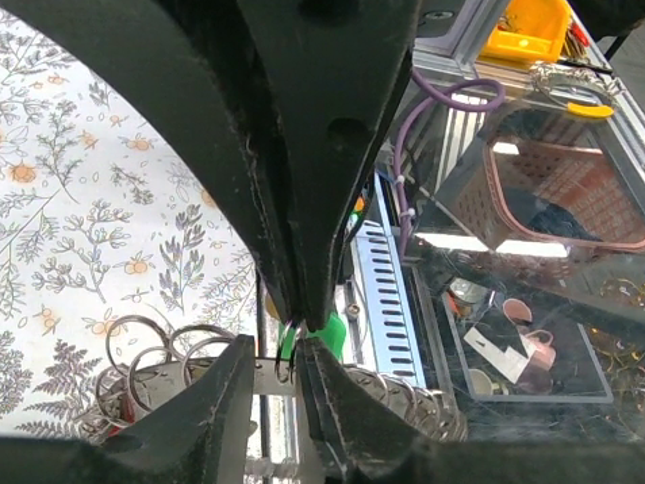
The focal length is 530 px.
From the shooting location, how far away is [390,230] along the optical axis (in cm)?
51.5

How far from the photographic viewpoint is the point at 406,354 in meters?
0.430

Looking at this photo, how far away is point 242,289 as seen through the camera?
0.422m

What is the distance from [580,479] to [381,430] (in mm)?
50

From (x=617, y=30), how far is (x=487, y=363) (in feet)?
4.267

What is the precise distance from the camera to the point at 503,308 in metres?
0.497

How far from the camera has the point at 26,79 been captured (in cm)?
49.8

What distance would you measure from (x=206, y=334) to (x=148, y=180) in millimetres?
161

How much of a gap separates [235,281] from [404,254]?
167mm

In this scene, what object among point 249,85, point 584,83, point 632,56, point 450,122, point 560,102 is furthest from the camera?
point 632,56

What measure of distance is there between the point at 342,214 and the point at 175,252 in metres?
0.339

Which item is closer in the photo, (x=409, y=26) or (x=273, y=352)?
(x=409, y=26)

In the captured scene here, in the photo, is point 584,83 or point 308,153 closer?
point 308,153

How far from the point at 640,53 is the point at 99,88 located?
383.1cm

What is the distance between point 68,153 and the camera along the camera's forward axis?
1.496ft

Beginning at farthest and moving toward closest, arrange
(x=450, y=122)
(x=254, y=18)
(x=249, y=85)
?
(x=450, y=122)
(x=249, y=85)
(x=254, y=18)

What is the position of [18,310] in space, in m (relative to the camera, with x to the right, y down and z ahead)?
(-0.216, 0.048, 0.354)

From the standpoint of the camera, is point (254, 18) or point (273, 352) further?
point (273, 352)

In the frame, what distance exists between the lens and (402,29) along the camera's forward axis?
64mm

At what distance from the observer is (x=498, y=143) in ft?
2.202

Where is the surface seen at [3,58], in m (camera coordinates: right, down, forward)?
(-0.314, -0.181, 0.506)

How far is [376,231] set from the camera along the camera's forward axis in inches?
20.00

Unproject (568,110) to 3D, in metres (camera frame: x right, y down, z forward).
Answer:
(0.342, -0.182, 0.769)
